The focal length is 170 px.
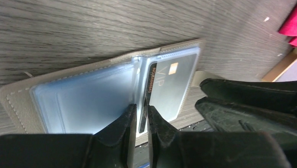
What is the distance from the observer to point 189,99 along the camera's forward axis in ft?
0.741

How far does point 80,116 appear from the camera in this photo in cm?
11.1

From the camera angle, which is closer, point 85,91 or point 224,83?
point 85,91

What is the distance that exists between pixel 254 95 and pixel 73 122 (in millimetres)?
153

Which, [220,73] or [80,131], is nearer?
[80,131]

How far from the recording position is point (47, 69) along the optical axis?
0.087 metres

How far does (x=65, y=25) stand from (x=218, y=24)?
0.144 metres

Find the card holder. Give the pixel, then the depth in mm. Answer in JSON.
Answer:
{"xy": [84, 97], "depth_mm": 106}

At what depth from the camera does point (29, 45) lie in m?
0.076

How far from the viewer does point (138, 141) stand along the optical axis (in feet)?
0.665

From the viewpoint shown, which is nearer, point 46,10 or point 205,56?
point 46,10

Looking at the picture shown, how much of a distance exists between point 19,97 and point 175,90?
0.130 m

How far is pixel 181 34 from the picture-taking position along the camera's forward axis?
0.140m

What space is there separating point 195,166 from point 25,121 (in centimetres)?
10.0

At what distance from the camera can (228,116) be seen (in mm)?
130

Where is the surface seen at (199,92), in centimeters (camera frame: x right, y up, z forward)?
(7.3, -1.2, 23.6)

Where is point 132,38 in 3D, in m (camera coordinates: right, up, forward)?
(-0.011, 0.030, 0.111)

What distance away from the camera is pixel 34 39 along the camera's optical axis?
0.250 ft
